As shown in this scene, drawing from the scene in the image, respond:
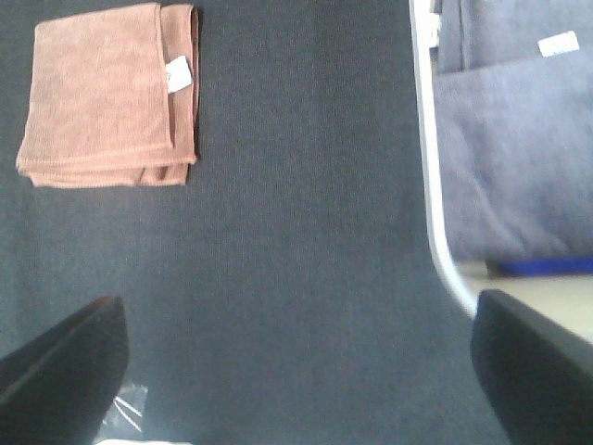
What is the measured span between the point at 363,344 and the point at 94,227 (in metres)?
0.28

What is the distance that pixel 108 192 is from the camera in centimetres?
45.5

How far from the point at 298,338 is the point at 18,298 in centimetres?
28.2

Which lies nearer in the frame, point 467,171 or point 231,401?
point 467,171

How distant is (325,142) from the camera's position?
0.42 meters

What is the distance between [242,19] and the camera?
44.5 cm

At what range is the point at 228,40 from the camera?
44.6 cm

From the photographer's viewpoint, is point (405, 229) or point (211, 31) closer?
point (405, 229)

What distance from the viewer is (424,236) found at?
39.5cm

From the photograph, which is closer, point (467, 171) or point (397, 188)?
point (467, 171)

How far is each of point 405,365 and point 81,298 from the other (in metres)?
0.31

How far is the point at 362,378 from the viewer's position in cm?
39.5

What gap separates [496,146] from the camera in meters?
0.35

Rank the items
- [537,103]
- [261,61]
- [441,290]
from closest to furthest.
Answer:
[537,103] < [441,290] < [261,61]

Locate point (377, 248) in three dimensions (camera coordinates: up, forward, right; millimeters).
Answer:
(-37, 402, 70)

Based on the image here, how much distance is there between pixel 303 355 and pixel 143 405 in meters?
0.16

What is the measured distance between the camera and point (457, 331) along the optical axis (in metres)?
0.38

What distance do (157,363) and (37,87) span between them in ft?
0.96

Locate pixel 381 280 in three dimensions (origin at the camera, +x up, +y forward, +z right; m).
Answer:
(-0.064, 0.399, 0.073)

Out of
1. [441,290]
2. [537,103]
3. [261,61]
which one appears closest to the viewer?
[537,103]

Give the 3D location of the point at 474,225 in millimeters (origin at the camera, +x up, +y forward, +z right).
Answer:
(-14, 349, 133)

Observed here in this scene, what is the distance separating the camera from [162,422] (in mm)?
424

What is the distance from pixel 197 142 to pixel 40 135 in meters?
0.15
